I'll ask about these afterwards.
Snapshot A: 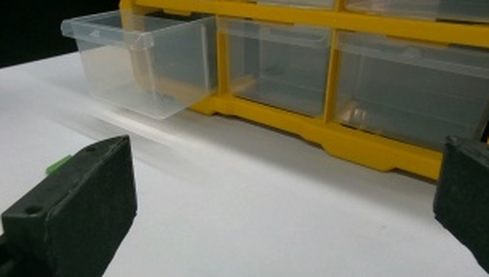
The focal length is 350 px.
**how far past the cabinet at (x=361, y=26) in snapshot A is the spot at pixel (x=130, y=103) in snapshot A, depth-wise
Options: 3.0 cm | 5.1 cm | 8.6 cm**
8.6 cm

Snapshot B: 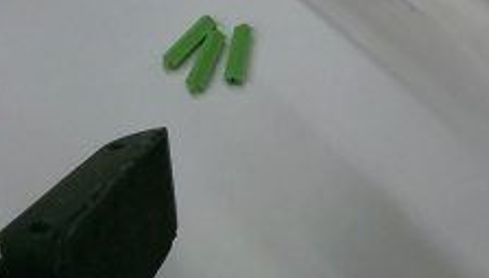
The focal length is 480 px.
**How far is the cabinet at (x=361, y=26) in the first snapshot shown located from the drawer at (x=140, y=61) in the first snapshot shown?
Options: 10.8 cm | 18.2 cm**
18.2 cm

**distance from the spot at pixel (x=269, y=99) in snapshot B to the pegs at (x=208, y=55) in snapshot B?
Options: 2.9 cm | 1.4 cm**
2.9 cm

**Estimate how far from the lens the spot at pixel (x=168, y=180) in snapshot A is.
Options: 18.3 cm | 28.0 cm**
28.0 cm

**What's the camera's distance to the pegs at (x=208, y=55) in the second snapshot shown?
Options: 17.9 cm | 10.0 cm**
17.9 cm

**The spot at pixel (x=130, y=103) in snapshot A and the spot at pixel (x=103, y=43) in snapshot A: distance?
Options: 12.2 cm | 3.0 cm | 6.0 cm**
6.0 cm

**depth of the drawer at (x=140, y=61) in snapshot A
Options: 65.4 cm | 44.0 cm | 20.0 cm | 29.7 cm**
29.7 cm

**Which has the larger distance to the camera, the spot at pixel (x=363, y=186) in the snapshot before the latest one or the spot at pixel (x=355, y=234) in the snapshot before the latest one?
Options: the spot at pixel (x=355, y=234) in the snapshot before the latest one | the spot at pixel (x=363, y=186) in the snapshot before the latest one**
the spot at pixel (x=363, y=186) in the snapshot before the latest one

